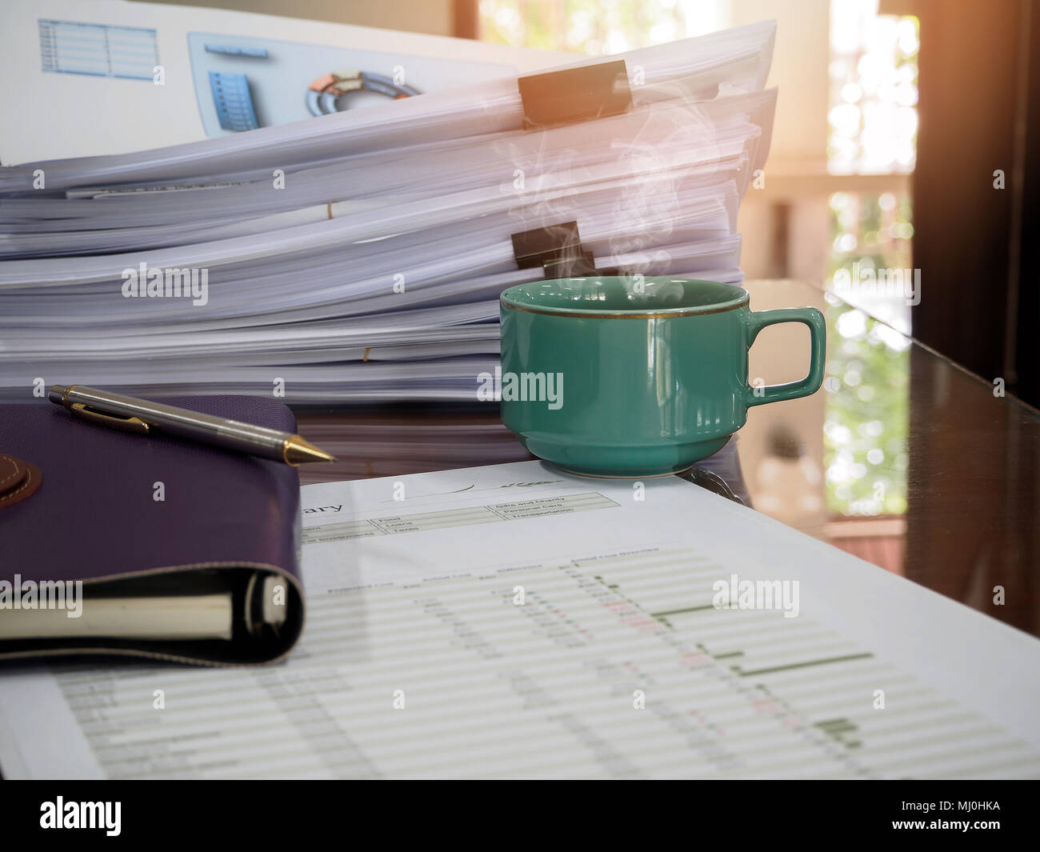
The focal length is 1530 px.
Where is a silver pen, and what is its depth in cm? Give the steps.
Position in the image: (183, 425)
Edges: (48, 394), (335, 460)
Apparent size = √((335 - 48)² + (460 - 394)²) = 294 px
True size ≈ 10.0 cm
Distance from the camera = focal length × true size / apparent size = 1530 × 10.0 / 294 = 52.0 cm
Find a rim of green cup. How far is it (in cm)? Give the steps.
Position in the image: (591, 311)
Edges: (502, 298), (747, 298)
Apparent size = 747 - 502 = 245 px
True size ≈ 9.3 cm
Distance from the camera = focal length × true size / apparent size = 1530 × 9.3 / 245 = 58.1 cm
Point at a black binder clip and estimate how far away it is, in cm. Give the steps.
Position in the image: (575, 94)
Edges: (523, 104), (627, 84)
Apparent size = √((627 - 523)² + (104 - 84)²) = 106 px
True size ≈ 4.3 cm
Distance from the camera = focal length × true size / apparent size = 1530 × 4.3 / 106 = 62.1 cm
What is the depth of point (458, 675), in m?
0.433
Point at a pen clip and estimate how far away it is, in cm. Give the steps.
Position in the image: (110, 419)
Edges: (70, 408), (148, 429)
Apparent size = √((148 - 70)² + (429 - 408)²) = 81 px
True size ≈ 2.9 cm
Distance from the camera = focal length × true size / apparent size = 1530 × 2.9 / 81 = 54.8 cm
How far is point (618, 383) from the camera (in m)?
0.556
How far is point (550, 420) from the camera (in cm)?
56.8
